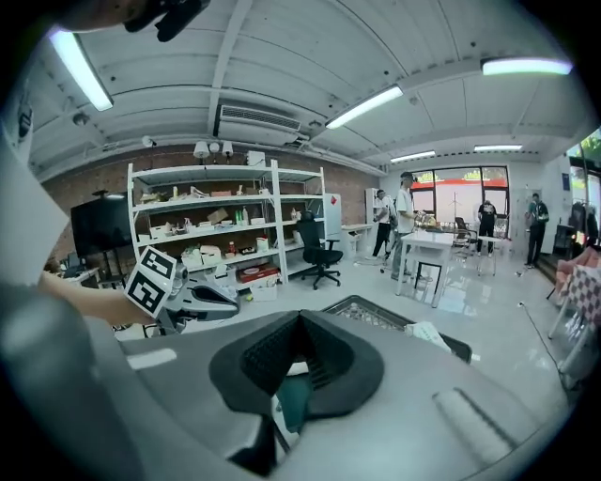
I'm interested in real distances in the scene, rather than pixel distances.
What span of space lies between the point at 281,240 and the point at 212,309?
2024 millimetres

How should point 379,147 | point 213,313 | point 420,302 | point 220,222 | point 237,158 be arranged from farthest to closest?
point 379,147, point 237,158, point 220,222, point 420,302, point 213,313

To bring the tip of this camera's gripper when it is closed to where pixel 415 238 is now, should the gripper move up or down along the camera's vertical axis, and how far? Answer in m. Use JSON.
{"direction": "up", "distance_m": 0.076}

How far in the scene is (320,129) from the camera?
229.7 centimetres

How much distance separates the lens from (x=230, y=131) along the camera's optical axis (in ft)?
5.875

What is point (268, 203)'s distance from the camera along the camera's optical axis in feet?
8.622

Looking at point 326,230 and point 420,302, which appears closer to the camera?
point 420,302

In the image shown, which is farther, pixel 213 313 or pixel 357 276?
pixel 357 276

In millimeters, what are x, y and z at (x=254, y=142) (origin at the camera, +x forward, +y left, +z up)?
(2241, 862, 1805)

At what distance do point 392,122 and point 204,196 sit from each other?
3.552 m

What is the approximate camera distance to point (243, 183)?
2.311 meters

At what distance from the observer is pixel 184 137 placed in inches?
61.21

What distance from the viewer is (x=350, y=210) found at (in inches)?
162.70

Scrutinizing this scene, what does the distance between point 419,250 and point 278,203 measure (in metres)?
2.156

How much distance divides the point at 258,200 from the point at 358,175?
135.96 inches

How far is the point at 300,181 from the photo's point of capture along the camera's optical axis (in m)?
2.937

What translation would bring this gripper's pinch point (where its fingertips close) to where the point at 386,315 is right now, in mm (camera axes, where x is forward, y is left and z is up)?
(442, -401, -293)

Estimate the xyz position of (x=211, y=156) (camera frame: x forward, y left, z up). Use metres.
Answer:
(1.902, 1.461, 1.374)

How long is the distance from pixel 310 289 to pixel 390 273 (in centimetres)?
150.3

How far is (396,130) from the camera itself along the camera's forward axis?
2238 mm

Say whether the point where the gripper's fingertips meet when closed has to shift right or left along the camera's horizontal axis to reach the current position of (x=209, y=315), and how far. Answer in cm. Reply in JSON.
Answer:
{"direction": "left", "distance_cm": 15.4}

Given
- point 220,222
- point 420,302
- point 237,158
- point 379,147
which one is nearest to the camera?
point 420,302

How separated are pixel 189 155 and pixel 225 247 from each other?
1702 mm

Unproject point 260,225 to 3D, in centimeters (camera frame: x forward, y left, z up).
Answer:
(202.2, 58.8, 20.6)

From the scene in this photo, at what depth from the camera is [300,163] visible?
2942 mm

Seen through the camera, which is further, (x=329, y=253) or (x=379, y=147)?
(x=379, y=147)

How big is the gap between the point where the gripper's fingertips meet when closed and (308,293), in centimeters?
201.4
